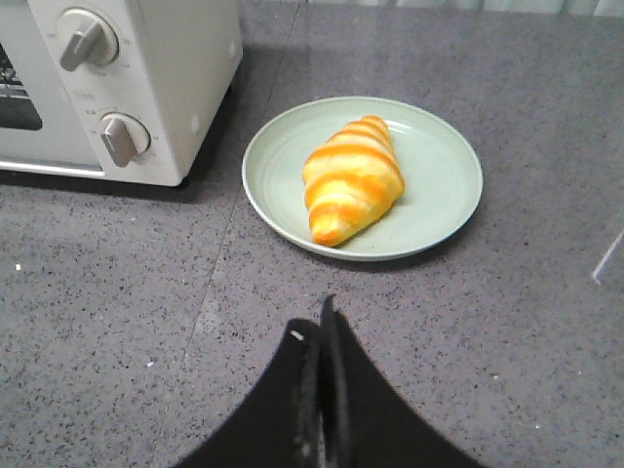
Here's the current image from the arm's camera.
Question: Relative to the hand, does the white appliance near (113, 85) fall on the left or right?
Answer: left

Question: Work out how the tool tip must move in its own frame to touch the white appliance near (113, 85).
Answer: left: 13.1 centimeters, up: 4.4 centimeters and forward: 22.5 centimeters

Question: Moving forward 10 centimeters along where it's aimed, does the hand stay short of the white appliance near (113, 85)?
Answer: yes

